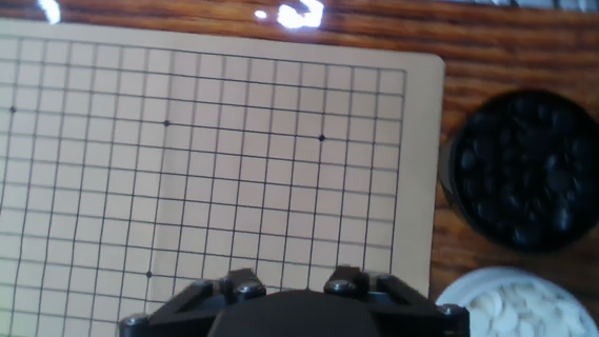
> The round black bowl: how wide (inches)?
About 5.2 in.
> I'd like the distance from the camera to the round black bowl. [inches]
About 15.2 in.
